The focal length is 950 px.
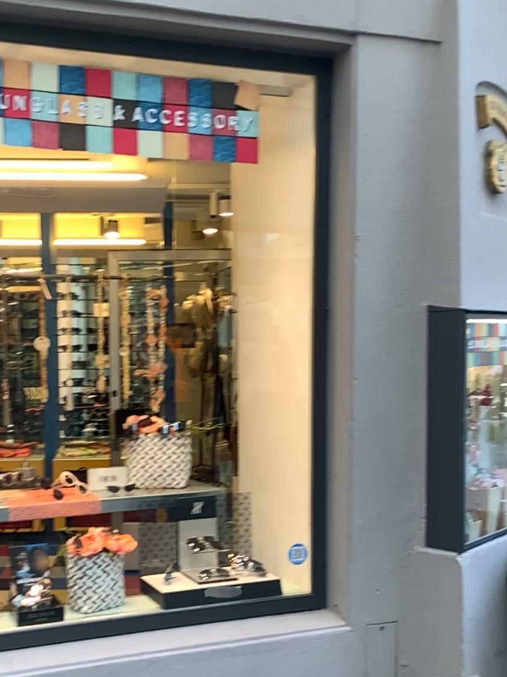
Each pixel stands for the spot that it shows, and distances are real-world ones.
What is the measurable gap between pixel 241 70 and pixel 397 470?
66.9 inches

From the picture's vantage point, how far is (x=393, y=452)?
3843 mm

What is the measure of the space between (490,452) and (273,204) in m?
1.46

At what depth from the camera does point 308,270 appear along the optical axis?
12.7 feet

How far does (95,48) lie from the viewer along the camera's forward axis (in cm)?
346

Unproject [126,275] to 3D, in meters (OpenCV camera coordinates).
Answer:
(-0.55, -0.27, 4.10)

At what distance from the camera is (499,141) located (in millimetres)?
4189

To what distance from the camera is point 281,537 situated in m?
4.15

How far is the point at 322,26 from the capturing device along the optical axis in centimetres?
365

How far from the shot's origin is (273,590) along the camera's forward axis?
3909mm

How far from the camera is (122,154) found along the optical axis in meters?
3.52

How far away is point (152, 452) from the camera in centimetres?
417

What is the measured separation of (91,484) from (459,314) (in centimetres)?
169

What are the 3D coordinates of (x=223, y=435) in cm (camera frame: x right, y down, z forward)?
(-14, 46, 446)

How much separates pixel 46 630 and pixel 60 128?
6.01ft

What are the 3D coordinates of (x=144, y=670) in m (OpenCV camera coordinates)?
(-0.40, 1.22, 3.39)
